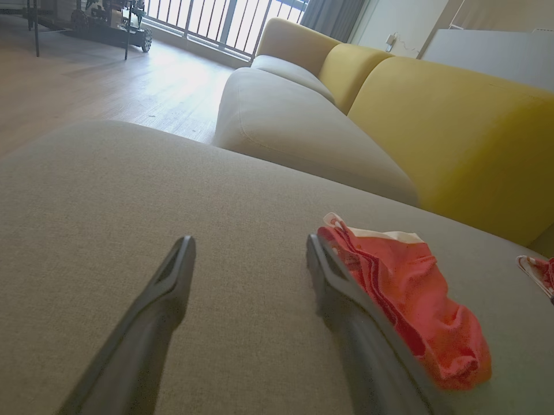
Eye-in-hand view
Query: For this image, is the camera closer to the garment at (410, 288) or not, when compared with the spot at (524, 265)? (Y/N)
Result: Y
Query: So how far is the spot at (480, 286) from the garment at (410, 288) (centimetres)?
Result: 19.2
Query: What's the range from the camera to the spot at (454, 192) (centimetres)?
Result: 81.5
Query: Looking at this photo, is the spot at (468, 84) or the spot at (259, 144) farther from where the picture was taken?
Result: spot at (468, 84)
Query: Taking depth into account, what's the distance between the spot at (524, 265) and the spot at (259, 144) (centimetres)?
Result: 56.7
